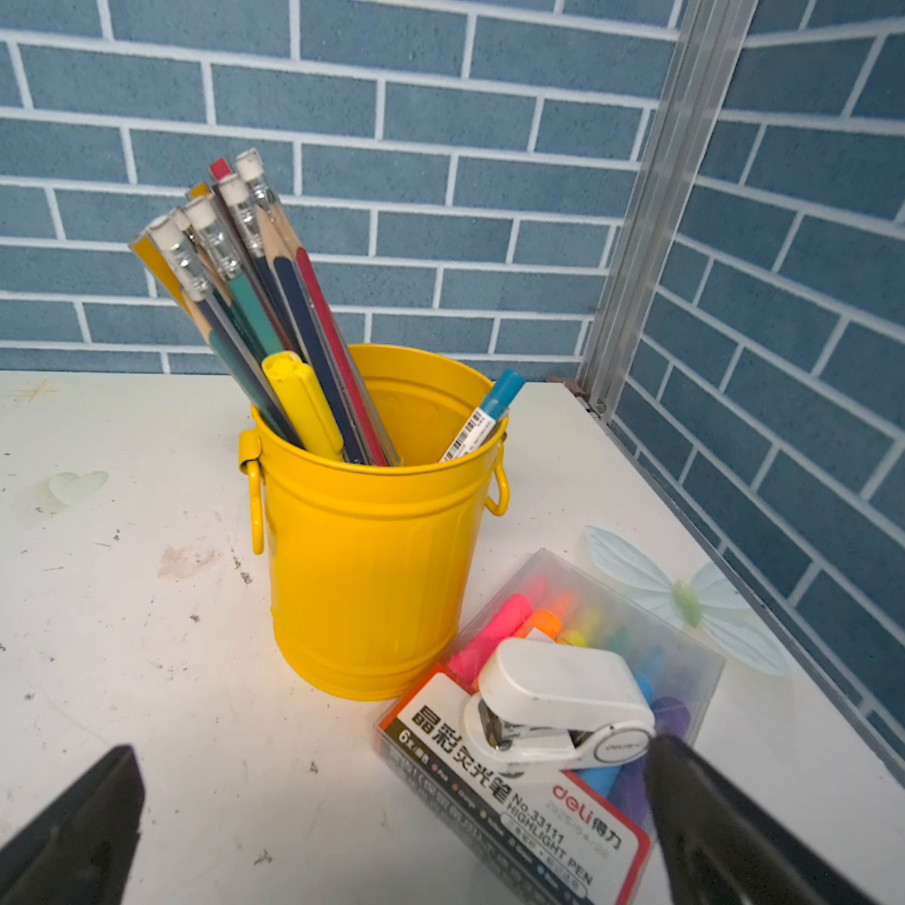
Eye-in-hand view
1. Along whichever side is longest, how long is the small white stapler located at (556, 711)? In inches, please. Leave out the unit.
2.5
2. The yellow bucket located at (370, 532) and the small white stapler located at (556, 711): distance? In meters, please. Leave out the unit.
0.083
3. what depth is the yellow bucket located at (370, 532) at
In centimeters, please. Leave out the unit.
16.8
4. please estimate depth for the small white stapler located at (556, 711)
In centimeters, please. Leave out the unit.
17.0
